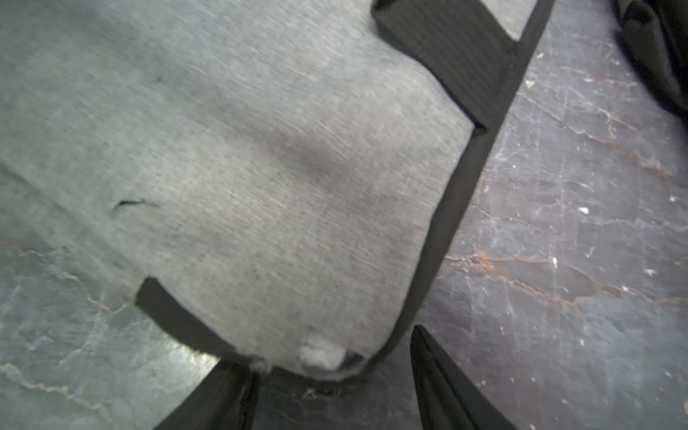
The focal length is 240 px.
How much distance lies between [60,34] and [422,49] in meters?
0.14

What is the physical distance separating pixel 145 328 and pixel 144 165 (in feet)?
0.21

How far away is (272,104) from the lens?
93 mm

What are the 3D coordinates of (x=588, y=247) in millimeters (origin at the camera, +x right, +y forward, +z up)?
(119, 114, -16)

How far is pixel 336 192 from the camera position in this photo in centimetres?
9.7

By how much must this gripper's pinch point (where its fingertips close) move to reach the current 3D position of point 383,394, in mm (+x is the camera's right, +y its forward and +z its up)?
(19, 14, -26)

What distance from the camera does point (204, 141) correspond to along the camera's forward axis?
0.09m

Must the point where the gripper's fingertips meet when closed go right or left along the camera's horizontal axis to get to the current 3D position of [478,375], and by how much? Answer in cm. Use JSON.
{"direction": "right", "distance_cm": 6.1}

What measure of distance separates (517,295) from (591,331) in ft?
0.10

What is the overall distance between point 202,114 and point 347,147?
0.06 meters

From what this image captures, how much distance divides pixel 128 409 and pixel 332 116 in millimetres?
137

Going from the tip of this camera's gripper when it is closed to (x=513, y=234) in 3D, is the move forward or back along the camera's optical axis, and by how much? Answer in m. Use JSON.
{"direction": "forward", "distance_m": 0.025}

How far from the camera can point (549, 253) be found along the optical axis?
0.12 meters

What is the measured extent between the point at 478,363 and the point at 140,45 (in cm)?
18.1

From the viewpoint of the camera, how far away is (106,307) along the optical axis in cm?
10.3

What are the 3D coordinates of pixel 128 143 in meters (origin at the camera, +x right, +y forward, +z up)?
(-0.077, 0.088, 0.023)

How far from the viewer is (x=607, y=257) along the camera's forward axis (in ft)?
0.37

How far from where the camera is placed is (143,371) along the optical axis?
3.94 inches

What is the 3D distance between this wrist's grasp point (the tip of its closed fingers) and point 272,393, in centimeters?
4.5

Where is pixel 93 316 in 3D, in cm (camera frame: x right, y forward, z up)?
(-10.6, 10.4, -4.2)

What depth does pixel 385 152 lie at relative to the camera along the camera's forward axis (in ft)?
0.34

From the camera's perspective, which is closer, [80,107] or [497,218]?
[80,107]

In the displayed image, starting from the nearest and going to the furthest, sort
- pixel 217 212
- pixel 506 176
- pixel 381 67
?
1. pixel 217 212
2. pixel 381 67
3. pixel 506 176

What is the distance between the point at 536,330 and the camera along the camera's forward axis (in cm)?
10.8

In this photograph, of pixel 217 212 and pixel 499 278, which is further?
pixel 499 278

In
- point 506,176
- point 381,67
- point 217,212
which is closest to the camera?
point 217,212
